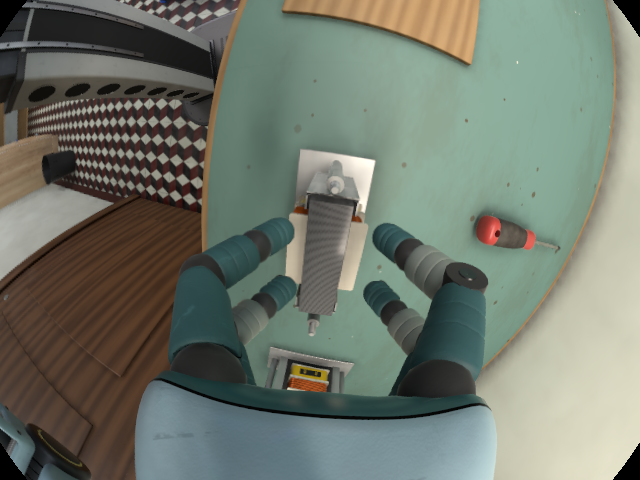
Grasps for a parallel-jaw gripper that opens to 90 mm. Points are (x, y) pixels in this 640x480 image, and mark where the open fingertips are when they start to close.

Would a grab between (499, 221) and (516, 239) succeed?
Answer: No

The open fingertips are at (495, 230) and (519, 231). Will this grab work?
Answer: No

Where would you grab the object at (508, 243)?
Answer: [[497, 249], [511, 210]]

